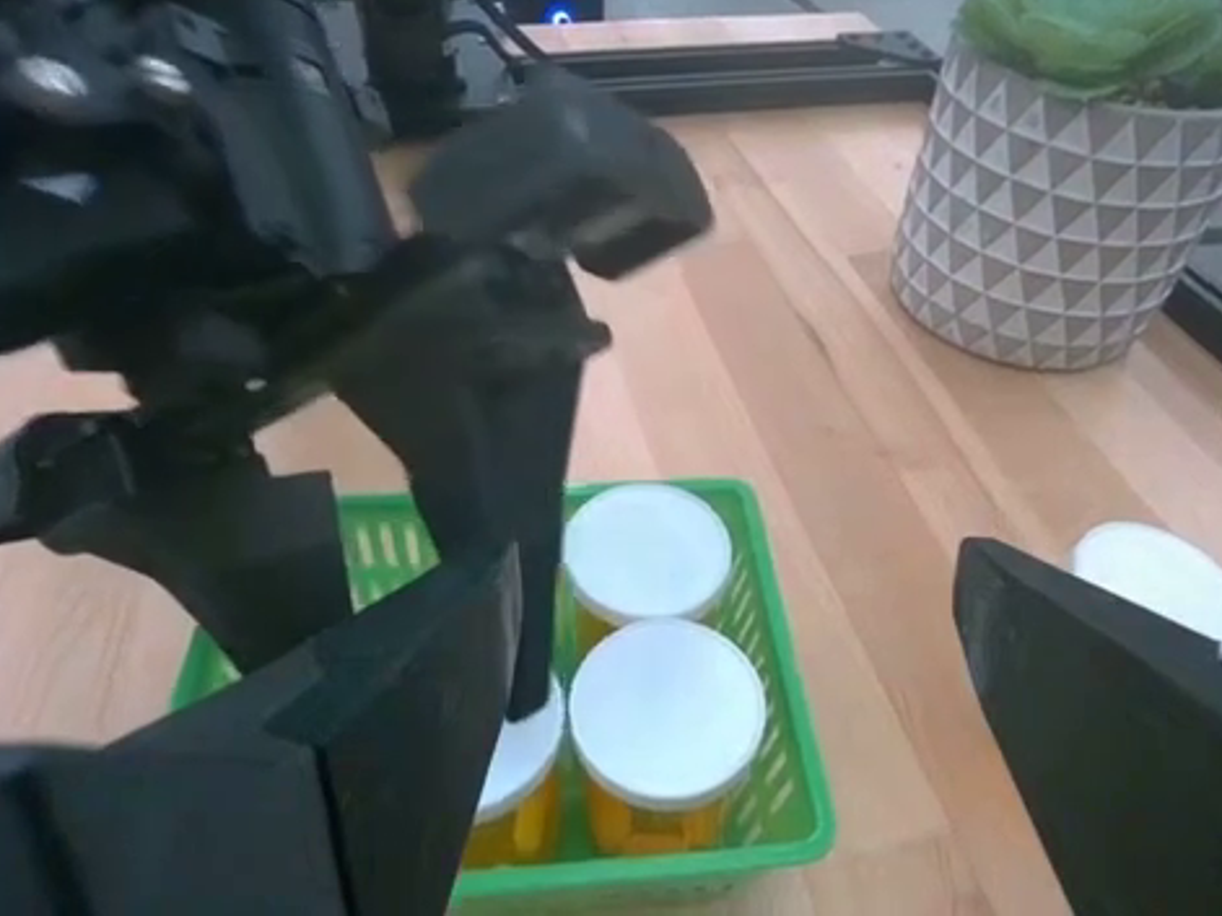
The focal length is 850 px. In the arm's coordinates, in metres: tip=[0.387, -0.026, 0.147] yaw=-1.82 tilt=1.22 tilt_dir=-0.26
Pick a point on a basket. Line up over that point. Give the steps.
Basket: pixel (779, 847)
Where the gripper would land: below the picture
Error right in the picture ≈ 0.018 m
Error up in the picture ≈ 0.011 m
Picture right, in the arm's axes = (cos(yaw), sin(yaw)) = (cos(-1.82), sin(-1.82)) = (-0.247, -0.969)
Picture up, in the arm's axes = (-sin(yaw), cos(yaw)) = (0.969, -0.247)
Move = error right × picture right + error up × picture up = 0.018 × (-0.247, -0.969) + 0.011 × (0.969, -0.247) = (0.006, -0.020) m
New position = tip + move = (0.387, -0.026) + (0.006, -0.020) = (0.393, -0.046) m
Length of the move = √(0.006² + (-0.020)²) = 0.021 m
Lined up before the move (within 0.02 m)? 0.021 ≥ 0.02, so no
